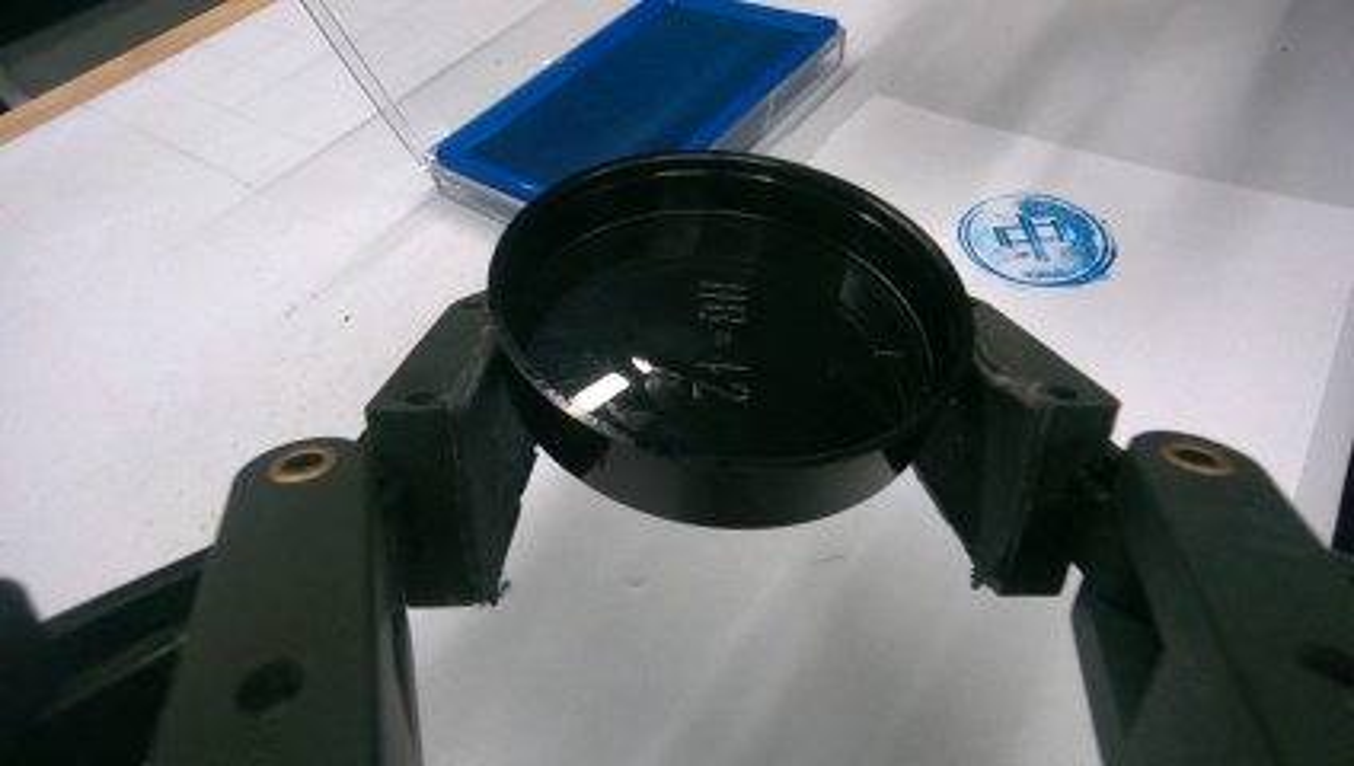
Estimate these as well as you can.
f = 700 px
Is the breadth of the stamp smaller than 20 mm? (yes/no)
Answer:
No.
If I'm looking through this camera, how far away is the stamp? No need to be exact.
Answer:
~198 mm.
